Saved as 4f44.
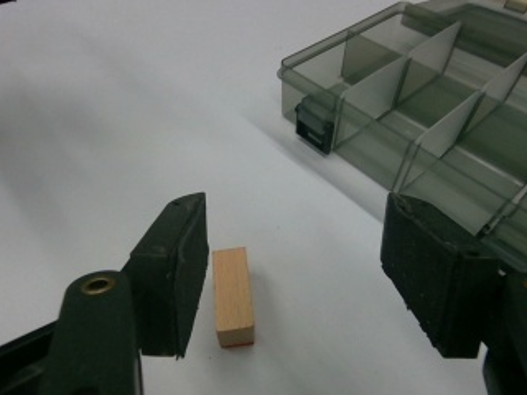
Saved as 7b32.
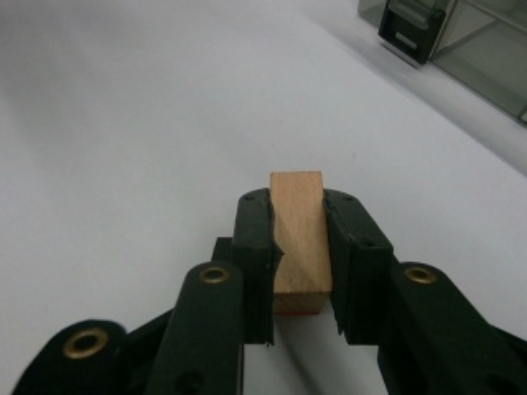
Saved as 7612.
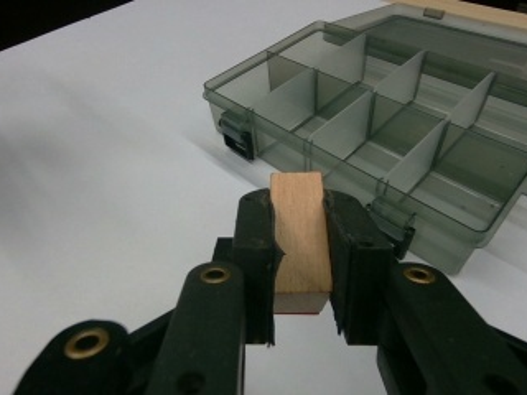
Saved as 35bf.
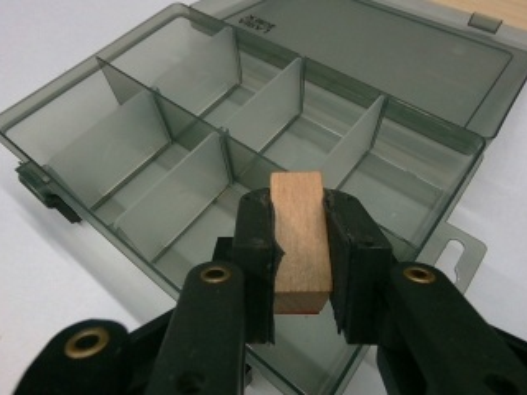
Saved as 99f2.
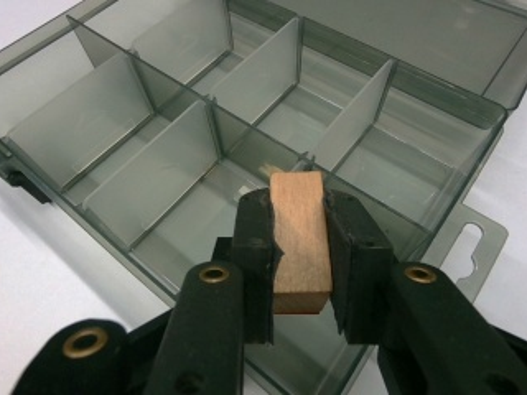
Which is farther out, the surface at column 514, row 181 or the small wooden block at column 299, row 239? The surface at column 514, row 181
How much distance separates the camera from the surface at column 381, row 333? Approximately 7.3 centimetres
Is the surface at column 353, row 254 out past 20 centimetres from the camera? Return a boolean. False
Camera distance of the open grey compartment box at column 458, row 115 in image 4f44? Approximately 19.3 centimetres
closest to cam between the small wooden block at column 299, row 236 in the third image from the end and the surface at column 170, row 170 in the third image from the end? The small wooden block at column 299, row 236 in the third image from the end
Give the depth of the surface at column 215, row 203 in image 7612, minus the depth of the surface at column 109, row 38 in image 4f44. -9.0 centimetres
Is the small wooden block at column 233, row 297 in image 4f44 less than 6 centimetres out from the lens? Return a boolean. False
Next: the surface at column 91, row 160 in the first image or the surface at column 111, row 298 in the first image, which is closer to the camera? The surface at column 111, row 298 in the first image
